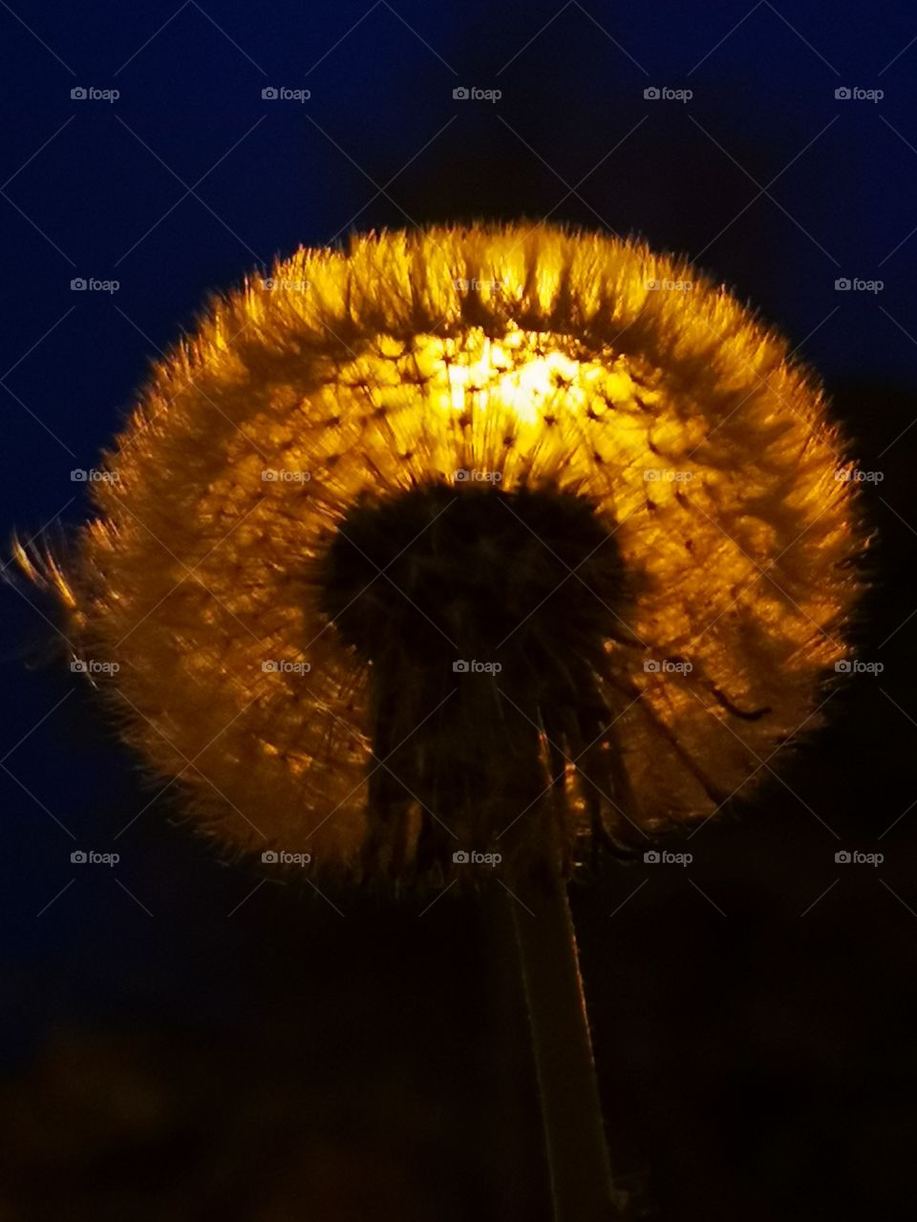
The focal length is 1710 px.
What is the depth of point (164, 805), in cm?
10.3
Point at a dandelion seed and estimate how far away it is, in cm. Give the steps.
Pixel: (466, 550)
Edges: (69, 605), (851, 501)
Apparent span = √((851 - 69)² + (605 - 501)²) = 789 px
Physical span ≈ 4.4 cm
Distance = focal length × physical span / apparent span = 1710 × 4.4 / 789 = 9.5 cm
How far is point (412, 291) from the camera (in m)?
0.093
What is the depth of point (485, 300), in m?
0.092
